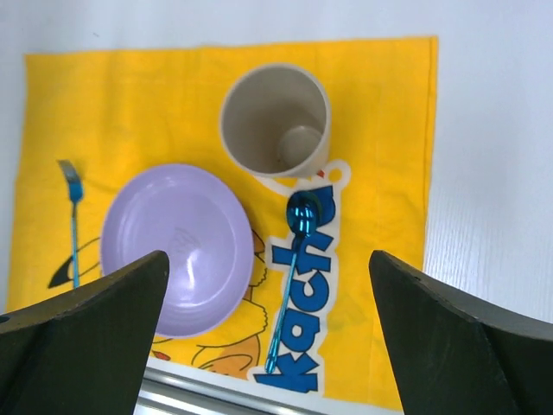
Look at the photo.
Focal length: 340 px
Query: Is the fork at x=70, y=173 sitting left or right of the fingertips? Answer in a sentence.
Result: To bring the tool in line with the fork at x=70, y=173, nudge it left.
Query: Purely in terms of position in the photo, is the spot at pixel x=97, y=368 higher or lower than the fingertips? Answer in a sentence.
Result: The spot at pixel x=97, y=368 is lower in the photo.
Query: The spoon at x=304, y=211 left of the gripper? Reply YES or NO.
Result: NO
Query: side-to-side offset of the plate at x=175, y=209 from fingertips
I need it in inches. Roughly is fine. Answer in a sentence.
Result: Laterally, the plate at x=175, y=209 lies away from the gripper tips by 5 in left.
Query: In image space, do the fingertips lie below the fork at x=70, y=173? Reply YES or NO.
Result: YES.
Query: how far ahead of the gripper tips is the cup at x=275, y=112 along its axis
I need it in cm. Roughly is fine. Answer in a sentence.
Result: Only counting the approach direction, the cup at x=275, y=112 is forward of the fingertip plane by 19 cm.
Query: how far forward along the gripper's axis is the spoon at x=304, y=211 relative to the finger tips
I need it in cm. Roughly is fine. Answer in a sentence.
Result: To be level with the spoon at x=304, y=211, the gripper must still advance 14 cm.
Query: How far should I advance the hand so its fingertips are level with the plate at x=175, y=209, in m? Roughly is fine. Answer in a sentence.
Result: Along the tool axis, the plate at x=175, y=209 sits beyond the tool tip by 0.18 m.
